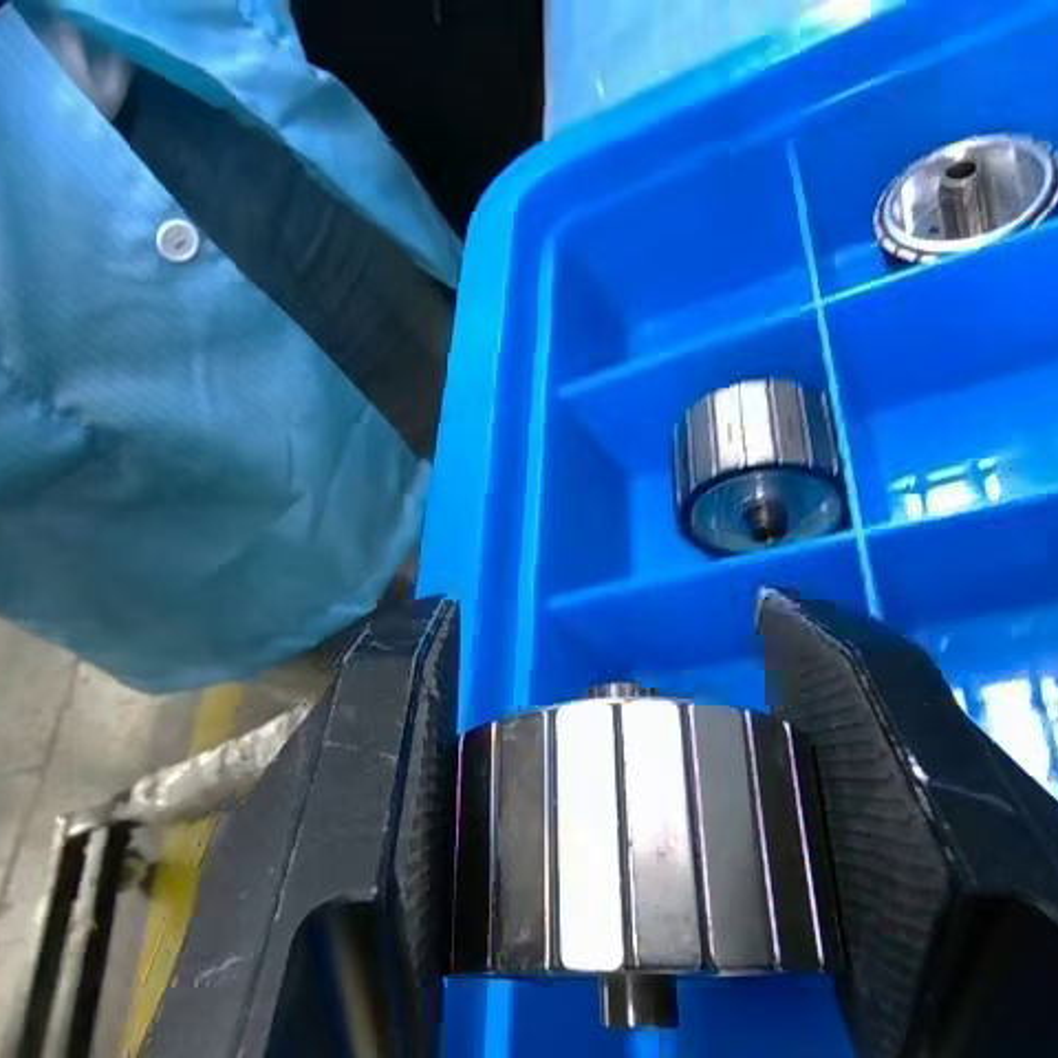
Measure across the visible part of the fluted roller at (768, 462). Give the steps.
Physical span ~ 3.0 cm
Edges: (673, 479), (838, 450)
Span in pixels = sqrt((838 - 673)**2 + (479 - 450)**2) = 168 px
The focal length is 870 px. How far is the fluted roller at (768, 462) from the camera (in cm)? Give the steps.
Depth = focal length * physical span / span in pixels = 870 * 3.0 / 168 = 15.5 cm
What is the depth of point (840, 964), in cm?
7.2
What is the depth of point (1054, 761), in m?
0.13
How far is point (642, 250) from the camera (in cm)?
21.3
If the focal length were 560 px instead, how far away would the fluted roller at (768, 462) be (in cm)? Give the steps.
Depth = focal length * physical span / span in pixels = 560 * 3.0 / 168 = 10.0 cm
